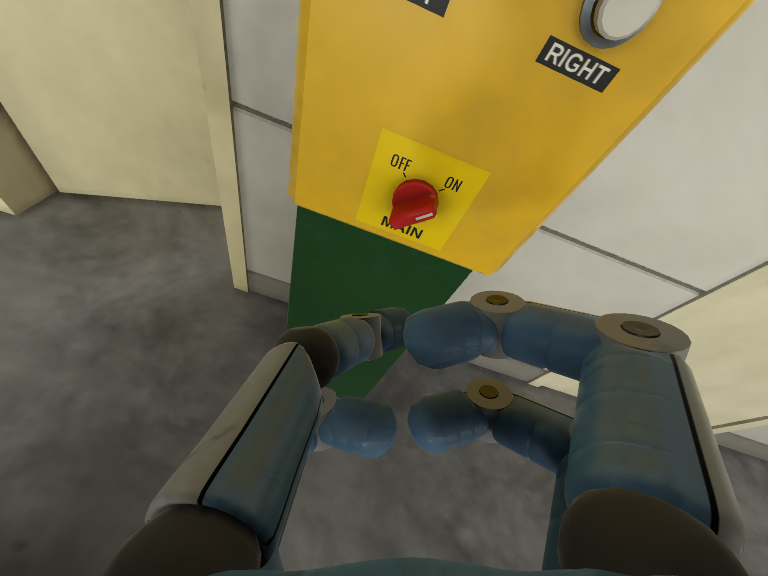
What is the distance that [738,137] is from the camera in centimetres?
58.7

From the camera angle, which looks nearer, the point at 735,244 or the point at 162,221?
the point at 735,244

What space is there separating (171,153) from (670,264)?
1.870 m

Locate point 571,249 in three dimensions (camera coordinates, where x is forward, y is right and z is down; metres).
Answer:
(0.855, 0.545, -0.112)

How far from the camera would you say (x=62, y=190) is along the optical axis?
131.3cm

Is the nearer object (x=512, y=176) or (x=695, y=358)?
(x=512, y=176)

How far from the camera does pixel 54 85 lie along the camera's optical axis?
1.021m

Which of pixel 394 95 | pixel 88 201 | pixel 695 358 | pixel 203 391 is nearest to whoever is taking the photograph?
pixel 394 95

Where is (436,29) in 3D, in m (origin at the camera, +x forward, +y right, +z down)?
(0.163, 0.029, -0.143)

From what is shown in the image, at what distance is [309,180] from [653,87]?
0.231 meters

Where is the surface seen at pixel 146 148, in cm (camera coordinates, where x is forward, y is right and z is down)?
(124.7, -100.7, -59.1)

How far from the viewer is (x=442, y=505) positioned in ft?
3.474

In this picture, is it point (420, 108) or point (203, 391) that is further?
point (203, 391)

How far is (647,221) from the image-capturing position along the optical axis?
75.0 centimetres

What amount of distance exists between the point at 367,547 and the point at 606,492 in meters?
1.194

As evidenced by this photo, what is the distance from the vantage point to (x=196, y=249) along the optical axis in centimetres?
136.6

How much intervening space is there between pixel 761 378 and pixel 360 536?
1608 millimetres

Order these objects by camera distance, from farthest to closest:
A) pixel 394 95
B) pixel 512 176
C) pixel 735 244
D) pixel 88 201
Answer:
1. pixel 88 201
2. pixel 735 244
3. pixel 512 176
4. pixel 394 95

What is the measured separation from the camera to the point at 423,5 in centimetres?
15.6

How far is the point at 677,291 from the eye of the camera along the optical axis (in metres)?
0.898

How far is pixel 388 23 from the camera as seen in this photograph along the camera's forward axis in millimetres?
164

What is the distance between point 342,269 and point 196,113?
4.007 feet

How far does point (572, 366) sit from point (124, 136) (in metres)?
1.692
